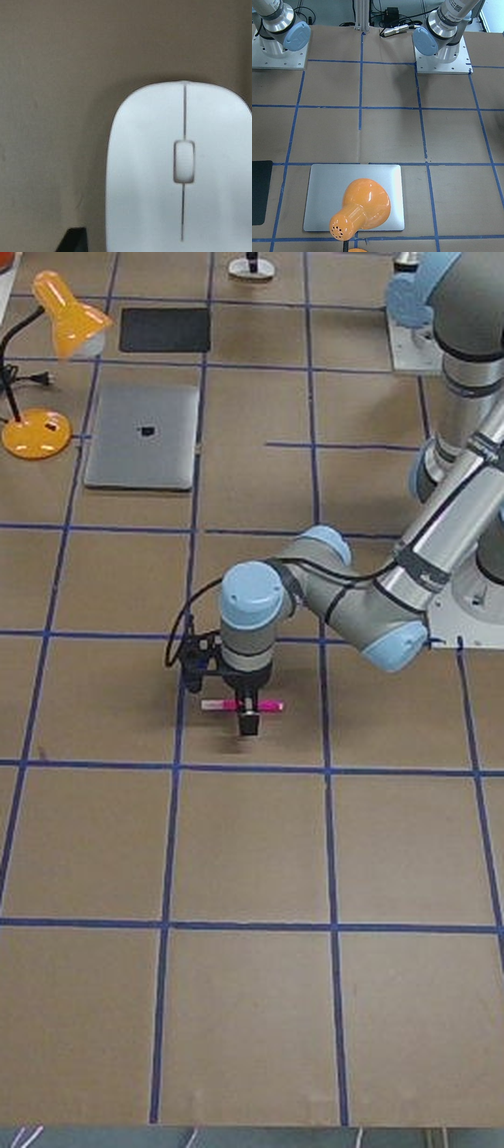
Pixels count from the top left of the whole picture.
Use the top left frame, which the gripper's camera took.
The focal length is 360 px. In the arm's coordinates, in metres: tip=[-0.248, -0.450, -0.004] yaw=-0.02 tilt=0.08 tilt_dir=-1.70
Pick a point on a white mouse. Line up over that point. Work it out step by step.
White mouse: at (182, 190)
Going straight down, the gripper lands at: (194, 233)
Gap right in the picture ≈ -0.006 m
Gap up in the picture ≈ 0.029 m
Picture right, in the arm's axes = (cos(yaw), sin(yaw)) = (cos(-0.02), sin(-0.02)) = (1.000, -0.020)
Picture up, in the arm's axes = (-sin(yaw), cos(yaw)) = (0.020, 1.000)
Move = gap right × picture right + gap up × picture up = -0.006 × (1.000, -0.020) + 0.029 × (0.020, 1.000) = (-0.005, 0.029) m
Target = tip + move = (-0.248, -0.450) + (-0.005, 0.029) = (-0.253, -0.421) m
Length of the move = √((-0.005)² + 0.029²) = 0.029 m
Lined up to begin with (within 0.02 m)? 0.029 ≥ 0.02, so no
